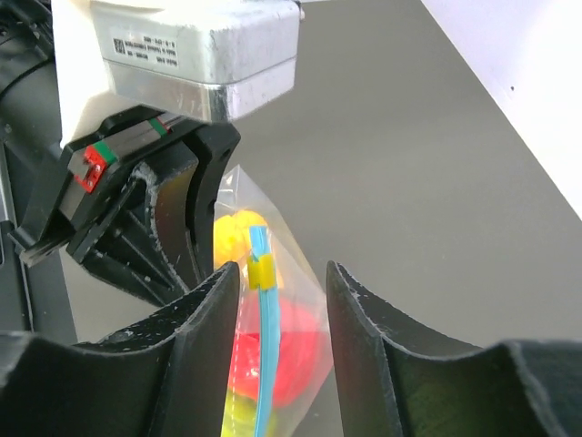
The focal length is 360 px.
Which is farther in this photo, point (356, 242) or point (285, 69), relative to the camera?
point (356, 242)

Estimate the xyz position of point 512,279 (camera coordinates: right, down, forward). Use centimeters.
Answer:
(30.2, 7.8, 48.1)

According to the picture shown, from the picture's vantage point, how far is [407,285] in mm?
444

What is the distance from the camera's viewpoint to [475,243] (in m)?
0.492

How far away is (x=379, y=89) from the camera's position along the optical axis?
57.8 cm

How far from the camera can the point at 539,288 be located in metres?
0.484

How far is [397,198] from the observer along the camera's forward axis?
0.496m

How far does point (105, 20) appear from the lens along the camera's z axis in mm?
90

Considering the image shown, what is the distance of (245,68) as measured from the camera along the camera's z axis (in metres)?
0.089

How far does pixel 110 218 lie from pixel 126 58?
0.074 m

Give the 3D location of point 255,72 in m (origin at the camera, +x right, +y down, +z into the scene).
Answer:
(-0.009, -0.039, 0.092)

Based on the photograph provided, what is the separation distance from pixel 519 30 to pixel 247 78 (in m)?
0.668

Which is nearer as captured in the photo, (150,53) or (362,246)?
(150,53)

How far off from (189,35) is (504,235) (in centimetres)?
54.4

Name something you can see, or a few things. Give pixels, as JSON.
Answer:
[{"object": "teal zip strip", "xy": [265, 364]}]

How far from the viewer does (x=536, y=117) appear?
0.579 meters

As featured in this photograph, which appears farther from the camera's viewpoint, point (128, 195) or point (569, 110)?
point (569, 110)

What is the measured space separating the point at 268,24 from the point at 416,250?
0.425 meters
